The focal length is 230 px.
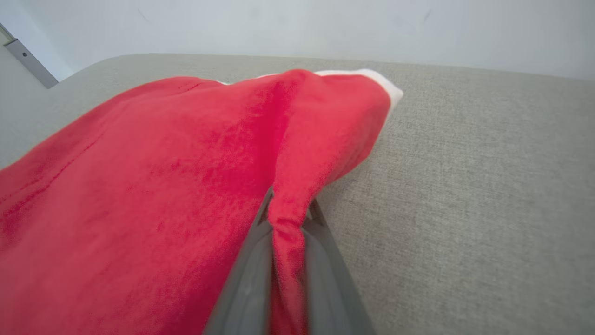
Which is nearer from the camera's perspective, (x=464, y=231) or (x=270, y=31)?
(x=464, y=231)

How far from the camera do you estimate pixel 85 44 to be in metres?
0.611

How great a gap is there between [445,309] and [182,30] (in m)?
0.617

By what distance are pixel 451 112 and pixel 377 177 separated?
0.082m

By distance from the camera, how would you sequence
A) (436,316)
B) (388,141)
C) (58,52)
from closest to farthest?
(436,316)
(388,141)
(58,52)

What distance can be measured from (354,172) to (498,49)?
352mm

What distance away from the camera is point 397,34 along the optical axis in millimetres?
340

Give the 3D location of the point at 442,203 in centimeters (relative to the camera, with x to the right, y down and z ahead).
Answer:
(7.3, 0.9, 11.3)

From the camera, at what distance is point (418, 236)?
105 mm

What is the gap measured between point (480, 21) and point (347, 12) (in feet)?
0.601

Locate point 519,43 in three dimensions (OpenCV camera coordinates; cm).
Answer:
(30.2, -19.1, 29.0)

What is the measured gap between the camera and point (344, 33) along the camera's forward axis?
0.368 m

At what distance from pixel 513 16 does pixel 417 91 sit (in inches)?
9.88

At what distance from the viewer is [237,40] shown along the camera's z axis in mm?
446

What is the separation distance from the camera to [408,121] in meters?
0.156

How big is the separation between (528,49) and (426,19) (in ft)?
0.467

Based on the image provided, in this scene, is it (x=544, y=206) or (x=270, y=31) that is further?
(x=270, y=31)

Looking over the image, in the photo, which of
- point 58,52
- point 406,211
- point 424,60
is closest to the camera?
point 406,211

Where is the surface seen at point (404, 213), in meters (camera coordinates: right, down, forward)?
(0.054, 0.014, 0.113)

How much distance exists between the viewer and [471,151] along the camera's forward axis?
0.428ft

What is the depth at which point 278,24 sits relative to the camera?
1.301 feet

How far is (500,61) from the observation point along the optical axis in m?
0.312

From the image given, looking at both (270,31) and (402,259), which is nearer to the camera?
(402,259)
